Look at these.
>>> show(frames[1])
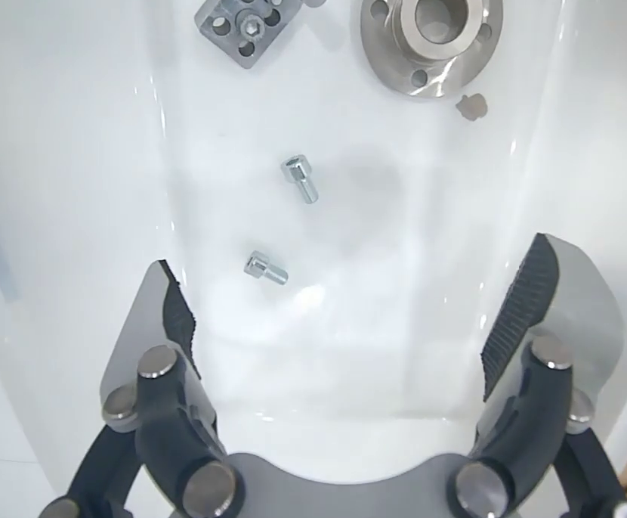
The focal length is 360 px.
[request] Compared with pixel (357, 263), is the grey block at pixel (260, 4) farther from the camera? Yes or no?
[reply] No
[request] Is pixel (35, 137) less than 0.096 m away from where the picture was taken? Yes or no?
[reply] No
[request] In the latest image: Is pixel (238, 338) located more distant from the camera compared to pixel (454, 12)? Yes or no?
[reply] Yes
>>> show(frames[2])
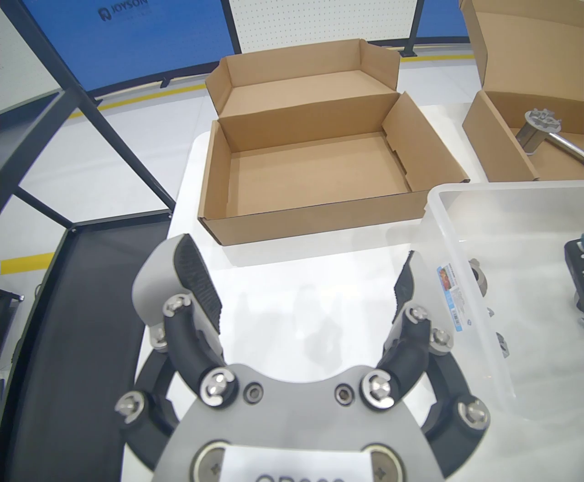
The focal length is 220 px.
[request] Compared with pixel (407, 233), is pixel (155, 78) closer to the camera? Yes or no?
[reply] No
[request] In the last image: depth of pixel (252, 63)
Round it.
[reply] Around 0.47 m
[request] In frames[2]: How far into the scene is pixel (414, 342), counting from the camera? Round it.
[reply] Around 0.07 m
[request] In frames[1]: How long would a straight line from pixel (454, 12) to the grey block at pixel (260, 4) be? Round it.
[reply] Around 0.08 m
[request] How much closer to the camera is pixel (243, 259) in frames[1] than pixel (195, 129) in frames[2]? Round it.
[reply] 1.15 m
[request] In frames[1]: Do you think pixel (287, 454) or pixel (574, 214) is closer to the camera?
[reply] Pixel (574, 214)
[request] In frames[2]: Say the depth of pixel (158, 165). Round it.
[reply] Around 1.22 m
